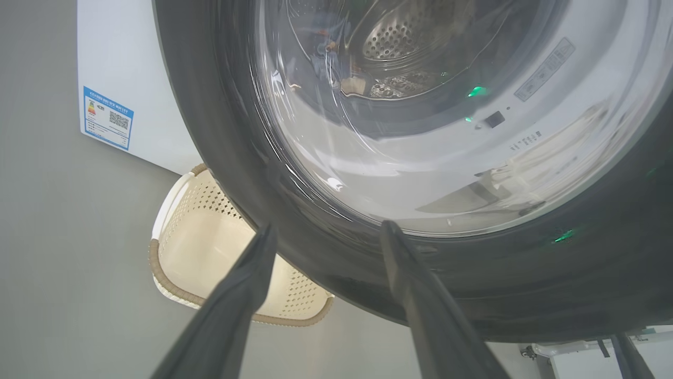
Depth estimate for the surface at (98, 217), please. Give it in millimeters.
Its depth is about 372 mm.
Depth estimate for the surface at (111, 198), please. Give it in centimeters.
Roughly 39.5 cm from the viewpoint.
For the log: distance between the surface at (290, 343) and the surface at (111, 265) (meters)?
Just about 0.318 m.
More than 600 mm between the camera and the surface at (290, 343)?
no
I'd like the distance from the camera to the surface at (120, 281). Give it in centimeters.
35.7 cm.
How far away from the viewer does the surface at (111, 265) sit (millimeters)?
Close to 358 mm.
